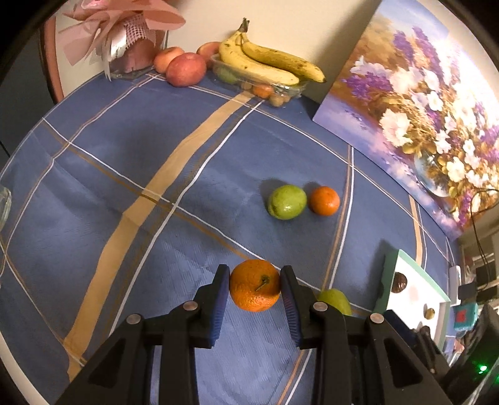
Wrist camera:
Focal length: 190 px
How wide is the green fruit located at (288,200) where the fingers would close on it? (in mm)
40
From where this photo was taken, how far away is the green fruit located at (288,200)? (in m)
0.201
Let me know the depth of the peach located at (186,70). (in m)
0.249
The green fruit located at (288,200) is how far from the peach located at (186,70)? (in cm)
29.2
